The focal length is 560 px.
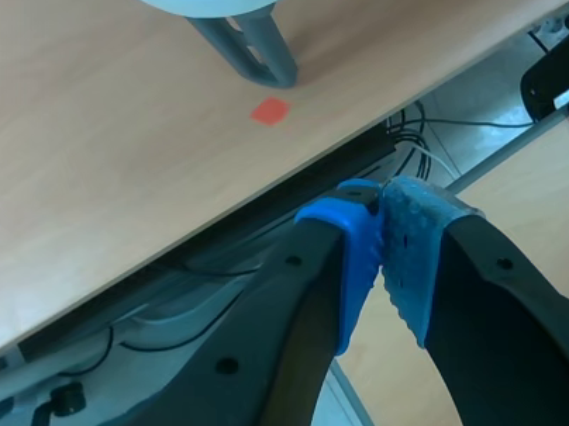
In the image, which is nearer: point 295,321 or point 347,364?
point 295,321

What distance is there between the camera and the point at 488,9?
40.3cm

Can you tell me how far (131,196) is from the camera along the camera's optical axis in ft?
1.484

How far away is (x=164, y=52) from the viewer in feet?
1.473

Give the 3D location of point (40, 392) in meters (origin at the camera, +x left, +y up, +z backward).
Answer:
(0.508, -0.375, -1.217)

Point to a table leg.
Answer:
(247, 48)

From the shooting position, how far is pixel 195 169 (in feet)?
1.453

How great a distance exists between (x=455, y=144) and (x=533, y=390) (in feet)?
3.187

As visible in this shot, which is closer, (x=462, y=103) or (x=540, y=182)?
(x=540, y=182)

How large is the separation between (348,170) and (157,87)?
22.2 cm

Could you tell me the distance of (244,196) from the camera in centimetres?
43.6

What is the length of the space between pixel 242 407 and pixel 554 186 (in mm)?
376

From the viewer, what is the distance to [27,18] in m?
0.470

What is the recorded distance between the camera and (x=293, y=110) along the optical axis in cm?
42.9

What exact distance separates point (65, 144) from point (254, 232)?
0.727 feet

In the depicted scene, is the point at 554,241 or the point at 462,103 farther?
the point at 462,103

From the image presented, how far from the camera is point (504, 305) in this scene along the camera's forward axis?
0.082m

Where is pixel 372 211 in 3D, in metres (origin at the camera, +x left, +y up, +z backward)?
(-0.019, 0.000, -0.121)
